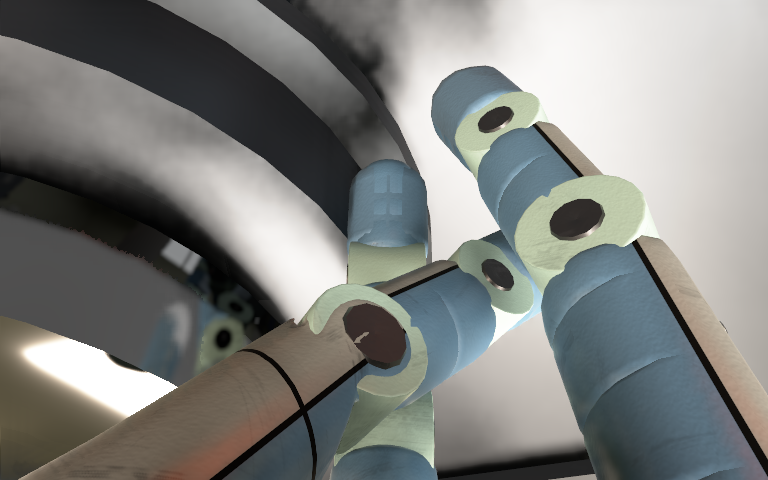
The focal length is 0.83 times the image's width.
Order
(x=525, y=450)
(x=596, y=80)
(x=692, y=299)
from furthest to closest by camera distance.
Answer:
(x=525, y=450) → (x=596, y=80) → (x=692, y=299)

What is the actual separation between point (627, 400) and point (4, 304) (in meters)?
0.092

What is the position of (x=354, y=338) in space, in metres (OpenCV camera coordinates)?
(-0.004, 0.012, 0.081)

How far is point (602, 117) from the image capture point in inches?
6.77

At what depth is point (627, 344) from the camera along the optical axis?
0.219 feet

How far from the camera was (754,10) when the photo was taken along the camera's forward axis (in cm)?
15.1

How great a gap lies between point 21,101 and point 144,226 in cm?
3.1

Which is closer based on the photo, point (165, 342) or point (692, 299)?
point (692, 299)

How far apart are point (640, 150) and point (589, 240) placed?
0.365 ft

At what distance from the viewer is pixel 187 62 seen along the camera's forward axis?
130mm

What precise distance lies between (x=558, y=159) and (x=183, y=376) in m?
0.074

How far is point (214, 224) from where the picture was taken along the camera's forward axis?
0.133 meters

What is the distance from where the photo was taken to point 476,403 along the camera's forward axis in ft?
0.874

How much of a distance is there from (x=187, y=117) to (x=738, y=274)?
18.2cm

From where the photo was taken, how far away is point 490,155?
0.349ft

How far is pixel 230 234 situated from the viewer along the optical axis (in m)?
0.135

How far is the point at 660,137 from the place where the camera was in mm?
176

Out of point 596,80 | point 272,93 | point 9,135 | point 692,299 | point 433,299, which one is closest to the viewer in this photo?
point 692,299

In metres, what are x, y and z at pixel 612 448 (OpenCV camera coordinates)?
(0.022, 0.020, 0.063)

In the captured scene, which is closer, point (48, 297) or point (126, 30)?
point (48, 297)

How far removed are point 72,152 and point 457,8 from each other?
9.1 cm

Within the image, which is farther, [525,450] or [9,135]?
[525,450]

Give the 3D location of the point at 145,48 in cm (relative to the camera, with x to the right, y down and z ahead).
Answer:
(-4.6, -3.7, 12.5)
